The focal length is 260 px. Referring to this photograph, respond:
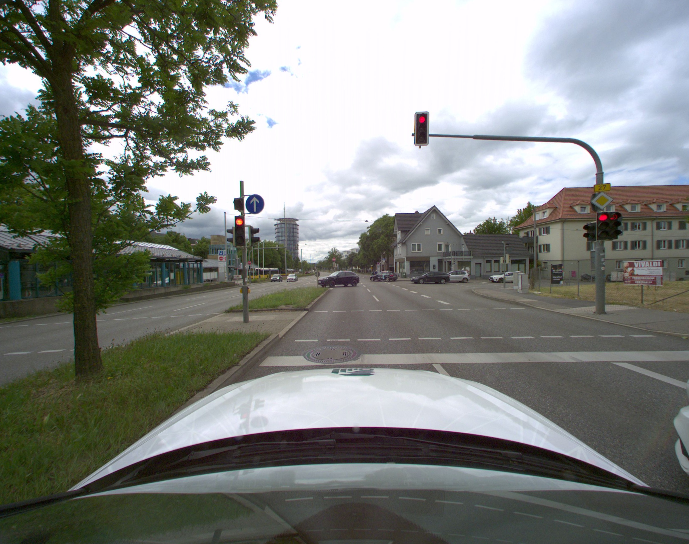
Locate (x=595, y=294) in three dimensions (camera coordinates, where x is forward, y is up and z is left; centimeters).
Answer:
(1200, -109, -1143)

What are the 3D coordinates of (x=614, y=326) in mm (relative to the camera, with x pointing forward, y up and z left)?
(6837, -1469, -7042)

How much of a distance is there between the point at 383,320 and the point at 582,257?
4681cm

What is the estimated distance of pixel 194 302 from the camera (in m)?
15.7

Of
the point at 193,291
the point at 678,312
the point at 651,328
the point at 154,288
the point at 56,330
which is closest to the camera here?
the point at 651,328

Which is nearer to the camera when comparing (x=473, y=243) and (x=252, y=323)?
(x=252, y=323)

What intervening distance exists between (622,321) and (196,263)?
3225 centimetres

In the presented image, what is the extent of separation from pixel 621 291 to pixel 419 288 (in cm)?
1219

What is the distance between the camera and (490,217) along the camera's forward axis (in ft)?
166

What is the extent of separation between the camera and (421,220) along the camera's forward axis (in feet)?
141

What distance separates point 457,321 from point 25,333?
43.2 ft

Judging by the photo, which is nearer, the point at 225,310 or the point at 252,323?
the point at 252,323

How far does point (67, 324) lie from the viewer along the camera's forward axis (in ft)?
30.5

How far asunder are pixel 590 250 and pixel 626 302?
40317 millimetres

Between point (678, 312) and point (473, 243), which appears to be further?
point (473, 243)

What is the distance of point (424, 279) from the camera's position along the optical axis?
30.0m

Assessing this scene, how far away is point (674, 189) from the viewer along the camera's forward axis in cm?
4314

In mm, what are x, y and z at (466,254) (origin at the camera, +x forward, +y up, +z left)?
(39308, 2478, -17860)

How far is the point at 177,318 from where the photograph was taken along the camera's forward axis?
916cm

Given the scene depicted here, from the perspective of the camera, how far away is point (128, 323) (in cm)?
871

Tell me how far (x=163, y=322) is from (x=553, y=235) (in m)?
51.1

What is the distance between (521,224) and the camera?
159ft

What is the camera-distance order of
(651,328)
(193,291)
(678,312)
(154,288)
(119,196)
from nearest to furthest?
(119,196) → (651,328) → (678,312) → (154,288) → (193,291)
